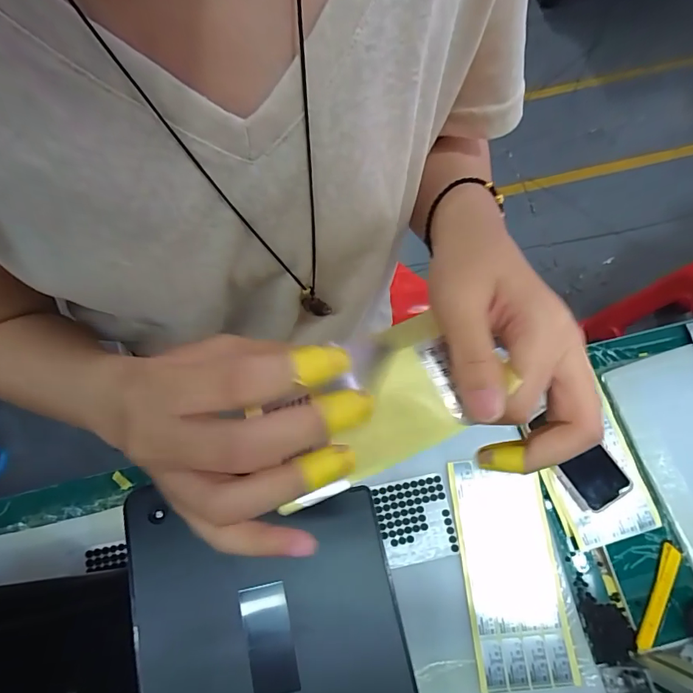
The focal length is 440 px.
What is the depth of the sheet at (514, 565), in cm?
56.5
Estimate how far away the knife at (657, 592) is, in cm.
55.6
